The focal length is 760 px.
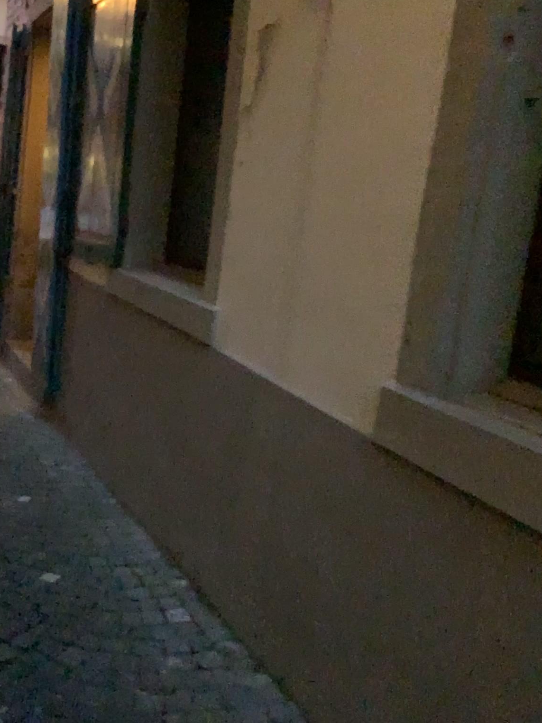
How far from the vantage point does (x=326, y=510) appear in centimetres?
215

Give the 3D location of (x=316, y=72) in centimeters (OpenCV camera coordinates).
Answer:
(14, -88, 228)

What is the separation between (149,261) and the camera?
374 centimetres

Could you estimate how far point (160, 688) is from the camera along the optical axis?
7.40ft

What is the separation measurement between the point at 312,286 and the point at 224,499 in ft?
2.86

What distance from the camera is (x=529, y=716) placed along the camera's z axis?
1522 mm

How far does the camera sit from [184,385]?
3.05m

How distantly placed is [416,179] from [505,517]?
82 centimetres

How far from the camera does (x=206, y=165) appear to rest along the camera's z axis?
3704mm

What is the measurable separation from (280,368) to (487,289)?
0.84 meters

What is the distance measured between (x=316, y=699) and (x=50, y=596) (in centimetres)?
105

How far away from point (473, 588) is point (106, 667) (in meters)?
1.23

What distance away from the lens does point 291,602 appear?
230 cm

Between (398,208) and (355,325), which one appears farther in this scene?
(355,325)

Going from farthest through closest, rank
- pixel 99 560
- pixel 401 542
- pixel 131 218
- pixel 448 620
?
pixel 131 218, pixel 99 560, pixel 401 542, pixel 448 620

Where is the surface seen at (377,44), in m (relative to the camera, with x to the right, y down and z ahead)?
(0.29, -0.85, 2.02)

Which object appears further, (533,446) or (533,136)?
(533,136)

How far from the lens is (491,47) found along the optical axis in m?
1.66

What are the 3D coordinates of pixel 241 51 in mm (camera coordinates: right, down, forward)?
(-104, -1109, 2668)

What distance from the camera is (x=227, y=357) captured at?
108 inches

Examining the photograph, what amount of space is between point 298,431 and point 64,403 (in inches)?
108

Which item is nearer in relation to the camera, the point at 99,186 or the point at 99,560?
the point at 99,560

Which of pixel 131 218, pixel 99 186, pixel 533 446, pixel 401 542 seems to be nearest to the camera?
pixel 533 446
